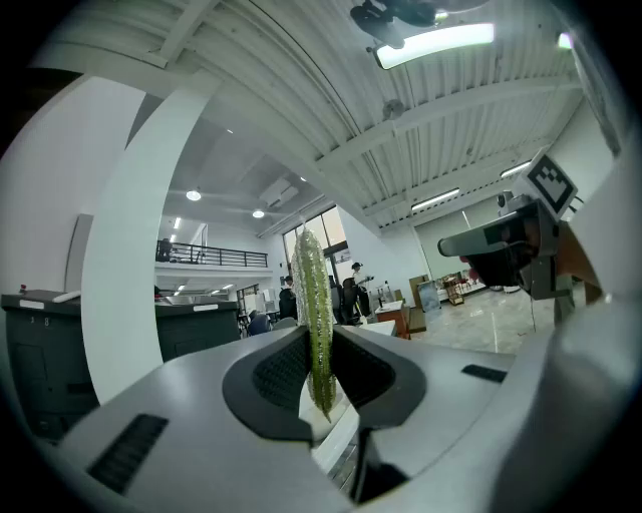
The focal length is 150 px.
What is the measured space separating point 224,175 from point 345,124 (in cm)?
441.9

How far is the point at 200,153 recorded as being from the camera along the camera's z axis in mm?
3054

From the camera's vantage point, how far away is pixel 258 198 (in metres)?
5.585

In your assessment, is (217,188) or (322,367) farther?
(217,188)

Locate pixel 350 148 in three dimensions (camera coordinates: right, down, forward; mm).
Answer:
(366, -1251, 1593)

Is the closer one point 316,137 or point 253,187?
point 316,137

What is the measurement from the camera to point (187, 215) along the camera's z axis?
4.838 meters

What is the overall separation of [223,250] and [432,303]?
24.993 ft

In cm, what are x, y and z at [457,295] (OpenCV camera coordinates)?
(384.5, 118.0, 329.8)

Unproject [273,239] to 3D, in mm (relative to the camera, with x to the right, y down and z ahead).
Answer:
(-2407, -673, 7623)

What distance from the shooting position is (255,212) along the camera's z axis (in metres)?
6.127

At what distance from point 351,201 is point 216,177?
173.00 inches

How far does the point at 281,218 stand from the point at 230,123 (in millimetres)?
6072

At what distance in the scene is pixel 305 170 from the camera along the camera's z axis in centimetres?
168.1

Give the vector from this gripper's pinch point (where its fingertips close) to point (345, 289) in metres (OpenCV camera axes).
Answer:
(0.428, 0.566, 2.422)

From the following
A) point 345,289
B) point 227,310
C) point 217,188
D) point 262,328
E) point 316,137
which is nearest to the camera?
point 227,310

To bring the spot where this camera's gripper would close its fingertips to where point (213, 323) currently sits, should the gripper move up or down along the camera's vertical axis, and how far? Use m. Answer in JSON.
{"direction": "down", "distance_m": 0.316}

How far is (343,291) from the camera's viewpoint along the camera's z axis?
8.141 ft

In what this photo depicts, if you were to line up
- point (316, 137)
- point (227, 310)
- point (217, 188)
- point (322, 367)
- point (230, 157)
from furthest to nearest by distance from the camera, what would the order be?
point (217, 188), point (230, 157), point (316, 137), point (227, 310), point (322, 367)

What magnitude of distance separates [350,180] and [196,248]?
6.088 meters

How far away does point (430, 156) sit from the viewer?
1996 millimetres

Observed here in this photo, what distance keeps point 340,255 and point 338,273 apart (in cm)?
66.4

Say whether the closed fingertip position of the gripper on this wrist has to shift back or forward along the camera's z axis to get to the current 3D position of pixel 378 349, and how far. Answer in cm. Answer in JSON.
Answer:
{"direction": "back", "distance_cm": 4.0}

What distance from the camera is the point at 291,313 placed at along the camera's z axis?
7.450 ft

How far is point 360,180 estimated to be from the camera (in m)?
2.485

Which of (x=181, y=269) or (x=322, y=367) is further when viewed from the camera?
(x=181, y=269)

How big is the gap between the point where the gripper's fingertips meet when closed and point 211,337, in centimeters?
85.4
